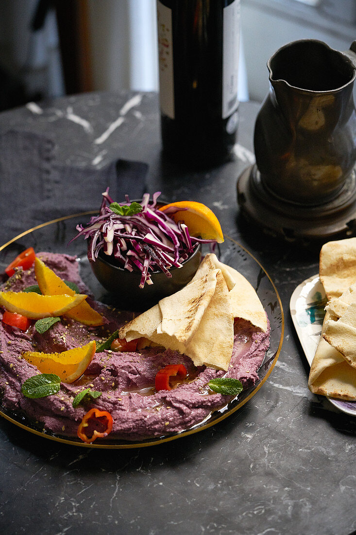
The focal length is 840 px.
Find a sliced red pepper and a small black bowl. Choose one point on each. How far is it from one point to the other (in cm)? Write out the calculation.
Sliced red pepper: at (94, 425), depth ~ 59.4 cm
Small black bowl: at (132, 281), depth ~ 66.7 cm
Offset in the image plane ~ 10.3 cm
Depth offset = 66.7 - 59.4 = 7.3 cm
Distance = sqrt(offset in the image plane**2 + depth offset**2) = sqrt(10.3**2 + 7.3**2) = 12.6 cm
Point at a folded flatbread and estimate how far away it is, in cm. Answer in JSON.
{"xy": [191, 322], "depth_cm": 62.7}
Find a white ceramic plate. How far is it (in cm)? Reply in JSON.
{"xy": [313, 325], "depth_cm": 67.8}
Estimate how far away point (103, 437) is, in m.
0.591
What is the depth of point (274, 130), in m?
0.712
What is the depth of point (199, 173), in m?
0.864
